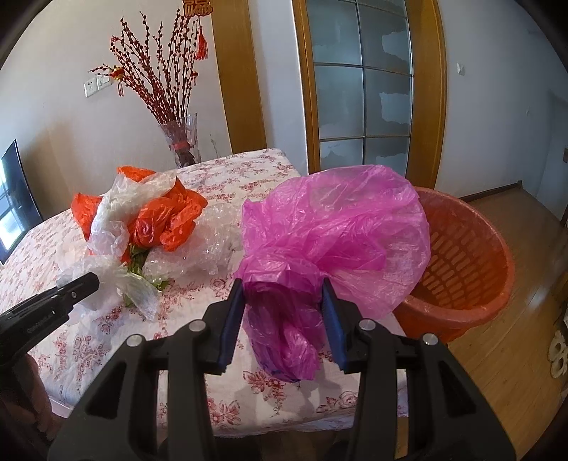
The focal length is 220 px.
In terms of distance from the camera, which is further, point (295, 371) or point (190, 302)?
point (190, 302)

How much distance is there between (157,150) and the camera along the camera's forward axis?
861 mm

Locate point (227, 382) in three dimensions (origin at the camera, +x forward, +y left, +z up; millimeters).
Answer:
(132, 41, -114)

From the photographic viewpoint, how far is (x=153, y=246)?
22.1 cm

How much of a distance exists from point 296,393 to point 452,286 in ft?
1.318

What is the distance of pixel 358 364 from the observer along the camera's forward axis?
6.2 cm

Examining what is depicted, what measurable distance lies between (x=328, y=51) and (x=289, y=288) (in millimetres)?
1439

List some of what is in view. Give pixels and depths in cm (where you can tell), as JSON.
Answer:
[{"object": "bunched pink plastic bag", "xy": [333, 230], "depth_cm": 12.9}, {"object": "clear bag", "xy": [120, 279]}, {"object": "orange slotted basket", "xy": [469, 255], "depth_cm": 29.4}]

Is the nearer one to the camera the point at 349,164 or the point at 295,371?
the point at 295,371

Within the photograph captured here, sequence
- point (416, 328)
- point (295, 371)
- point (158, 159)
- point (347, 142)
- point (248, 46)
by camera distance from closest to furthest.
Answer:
point (295, 371) → point (416, 328) → point (248, 46) → point (158, 159) → point (347, 142)

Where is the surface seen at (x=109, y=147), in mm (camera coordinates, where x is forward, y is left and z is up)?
(763, 854, 416)

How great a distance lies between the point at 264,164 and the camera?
1.587 feet

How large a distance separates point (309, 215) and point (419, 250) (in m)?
0.082

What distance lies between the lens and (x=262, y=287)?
106 millimetres

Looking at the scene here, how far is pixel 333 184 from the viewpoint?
15.9 cm

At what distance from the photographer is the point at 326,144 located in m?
1.348

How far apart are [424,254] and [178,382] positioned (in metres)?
0.153

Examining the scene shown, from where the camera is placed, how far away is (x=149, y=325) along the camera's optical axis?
0.566ft
